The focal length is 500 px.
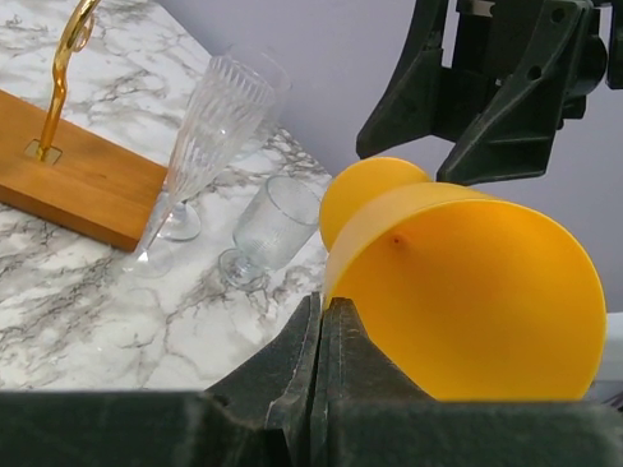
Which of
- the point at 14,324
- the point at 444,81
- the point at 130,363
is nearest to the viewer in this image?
the point at 444,81

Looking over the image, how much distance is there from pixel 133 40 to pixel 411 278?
27.46 inches

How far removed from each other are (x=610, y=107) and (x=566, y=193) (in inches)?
4.98

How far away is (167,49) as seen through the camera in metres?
0.793

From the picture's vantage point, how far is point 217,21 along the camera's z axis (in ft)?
2.836

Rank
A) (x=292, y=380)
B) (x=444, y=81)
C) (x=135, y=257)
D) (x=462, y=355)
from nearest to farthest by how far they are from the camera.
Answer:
(x=292, y=380)
(x=462, y=355)
(x=444, y=81)
(x=135, y=257)

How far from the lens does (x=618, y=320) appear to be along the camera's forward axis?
409 mm

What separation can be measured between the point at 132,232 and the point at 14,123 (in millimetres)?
149

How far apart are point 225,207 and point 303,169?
8.20 inches

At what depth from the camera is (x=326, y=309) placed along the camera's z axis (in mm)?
131

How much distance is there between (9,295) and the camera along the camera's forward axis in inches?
15.39

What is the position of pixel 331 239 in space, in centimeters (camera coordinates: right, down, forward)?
(1.2, 0.3, 29.0)

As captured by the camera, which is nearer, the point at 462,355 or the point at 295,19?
the point at 462,355

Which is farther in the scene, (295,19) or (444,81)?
(295,19)

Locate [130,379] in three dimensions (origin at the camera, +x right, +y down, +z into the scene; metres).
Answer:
(-0.140, 0.114, 0.397)

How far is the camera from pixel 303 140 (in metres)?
0.857

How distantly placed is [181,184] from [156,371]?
154 mm

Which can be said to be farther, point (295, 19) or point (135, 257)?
point (295, 19)

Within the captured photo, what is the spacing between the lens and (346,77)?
2.583 feet

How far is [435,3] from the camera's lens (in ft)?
1.062

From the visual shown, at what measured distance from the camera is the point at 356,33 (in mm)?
759

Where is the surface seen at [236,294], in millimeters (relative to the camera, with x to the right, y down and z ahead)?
(-76, 63, 523)

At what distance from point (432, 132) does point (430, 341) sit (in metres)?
0.222
